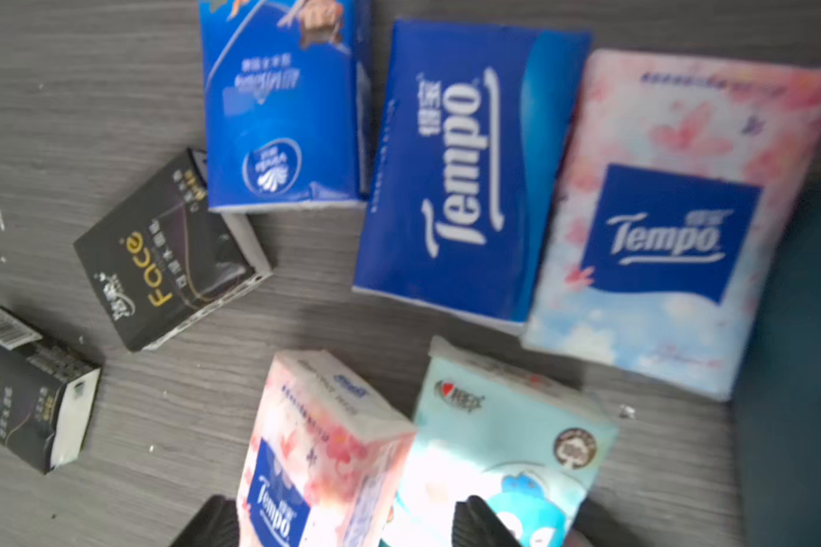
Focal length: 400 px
the dark blue pack near 481,92 grip opening = 5 centimeters
the black pack near 19,381 z-depth = 17 centimeters
lens-to-pink flowered pocket tissue pack near 695,141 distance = 9 centimeters
